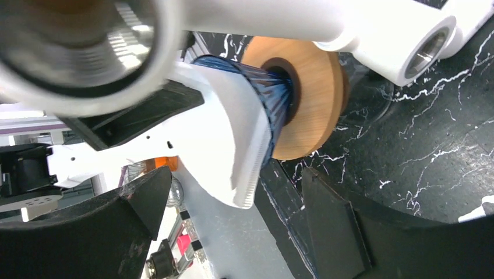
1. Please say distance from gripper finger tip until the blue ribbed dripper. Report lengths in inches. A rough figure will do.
3
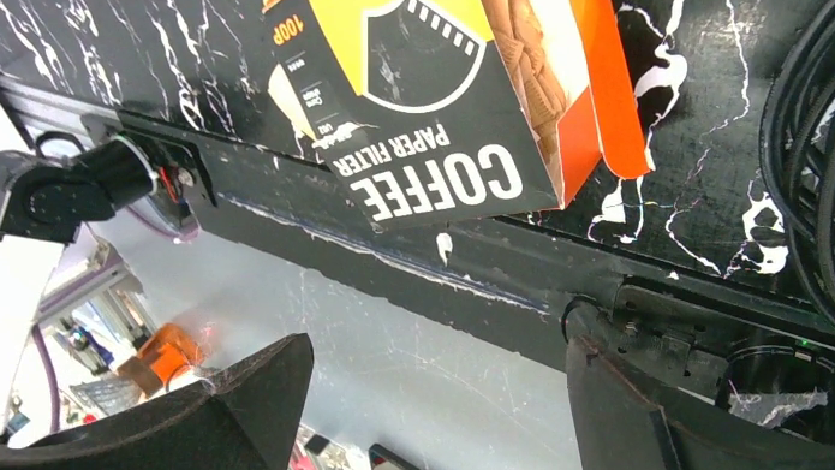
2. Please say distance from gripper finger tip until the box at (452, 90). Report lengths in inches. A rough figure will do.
5
